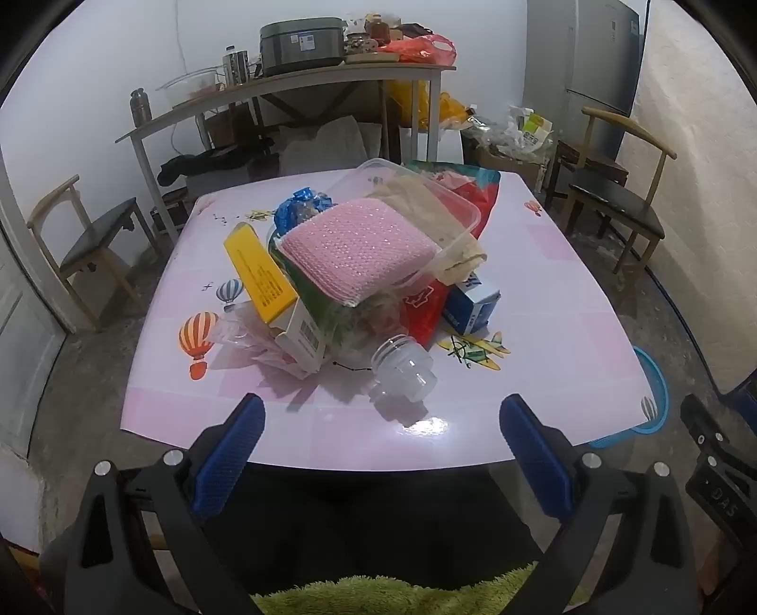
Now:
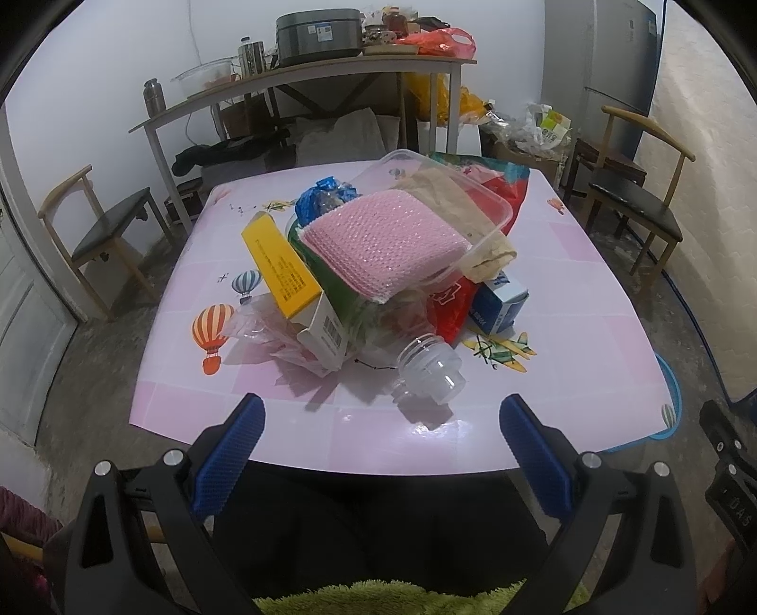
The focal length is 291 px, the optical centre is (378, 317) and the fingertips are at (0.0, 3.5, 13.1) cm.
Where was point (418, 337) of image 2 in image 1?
[390, 337]
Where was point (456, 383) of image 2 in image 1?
[428, 381]
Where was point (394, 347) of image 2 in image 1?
[369, 348]
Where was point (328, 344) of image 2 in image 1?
[306, 347]
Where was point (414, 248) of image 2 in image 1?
[384, 254]
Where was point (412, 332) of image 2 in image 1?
[385, 334]
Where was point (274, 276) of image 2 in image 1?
[253, 284]
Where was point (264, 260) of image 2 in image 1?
[245, 269]
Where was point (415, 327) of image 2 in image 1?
[388, 329]
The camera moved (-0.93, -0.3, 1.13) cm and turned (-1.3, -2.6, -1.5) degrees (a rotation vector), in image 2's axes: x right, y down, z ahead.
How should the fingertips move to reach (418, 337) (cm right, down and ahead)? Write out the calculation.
Match in image 1: (390, 337)
Lens distortion: small
Corrected for the turn = (390, 337) rotated by (1.3, 2.6, 1.5) degrees = (403, 331)
Parallax in x = 403 − 418 = -15 px
Pixels from centre = 403 − 378 = 25 px
Depth = (focal length × move right − pixels from centre × move ahead) ÷ parallax = (291 × (-0.93) − 25 × 1.13) ÷ (-15) = (-270.63 − 28.25) ÷ (-15) = -298.88 ÷ (-15) = 19.9 cm
Right of the camera = (x − centre x) × depth ÷ focal length = (418 − 378) × 19.9 ÷ 291 = 2.7 cm
Down from the camera = (y − centre y) × depth ÷ focal length = (337 − 317) × 19.9 ÷ 291 = 1.4 cm
Offset = (right, down, depth) − fingertips = (2.7, 1.4, 19.9) − (0.0, 3.5, 13.1) = (2.7, -2.1, 6.8) cm
Would the fingertips close on that exact spot? no
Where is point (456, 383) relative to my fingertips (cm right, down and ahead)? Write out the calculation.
Match in image 1: (428, 381)
Lens distortion: too large to triangulate
Depth ≈ 18.5 cm
Right of the camera ≈ 5.2 cm
Down from the camera ≈ 4.4 cm
Offset = (right, down, depth) − fingertips = (5.2, 4.4, 18.5) − (0.0, 3.5, 13.1) = (5.2, 0.9, 5.4) cm
Would the fingertips close on that exact spot? no
